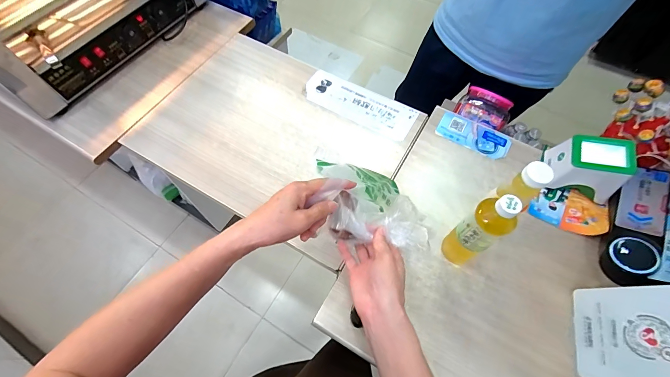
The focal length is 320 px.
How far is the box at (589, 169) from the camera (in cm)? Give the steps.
Endpoints: (542, 160), (636, 160)
Real size ≈ 19.3 cm
Size in pixels = 636 − 542 = 94 px
Distance from the camera = focal length × real size / size in pixels = 320 × 19.3 / 94 = 65.7 cm
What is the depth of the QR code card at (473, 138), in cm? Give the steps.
Endpoints: (439, 121), (508, 151)
Real size ≈ 18.1 cm
Size in pixels = √((508 − 439)² + (151 − 121)²) = 75 px
Distance from the camera = focal length × real size / size in pixels = 320 × 18.1 / 75 = 77.2 cm
